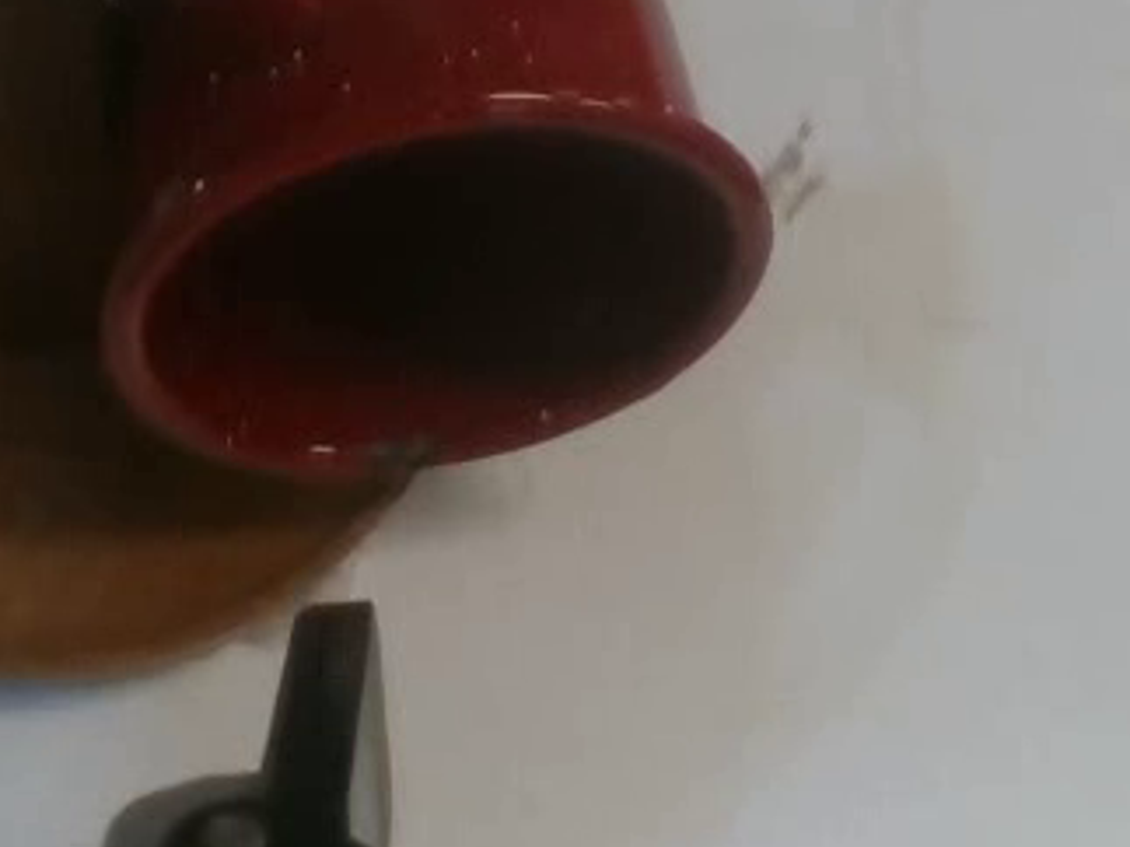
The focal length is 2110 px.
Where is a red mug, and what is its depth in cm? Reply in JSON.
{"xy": [435, 208], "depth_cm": 37.0}
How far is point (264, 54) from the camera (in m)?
0.28
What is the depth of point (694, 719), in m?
0.38
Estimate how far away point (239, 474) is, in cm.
37.0
